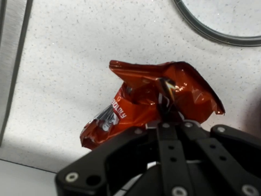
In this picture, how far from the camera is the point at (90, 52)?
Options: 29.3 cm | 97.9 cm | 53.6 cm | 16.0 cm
29.3 cm
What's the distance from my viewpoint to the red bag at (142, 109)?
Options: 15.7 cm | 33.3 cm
15.7 cm
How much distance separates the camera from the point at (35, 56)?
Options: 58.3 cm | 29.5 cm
29.5 cm
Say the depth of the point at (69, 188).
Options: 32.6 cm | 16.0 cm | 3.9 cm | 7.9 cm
7.9 cm
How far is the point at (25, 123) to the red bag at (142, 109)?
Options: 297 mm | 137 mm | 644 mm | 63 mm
297 mm
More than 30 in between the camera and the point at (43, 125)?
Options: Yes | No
No
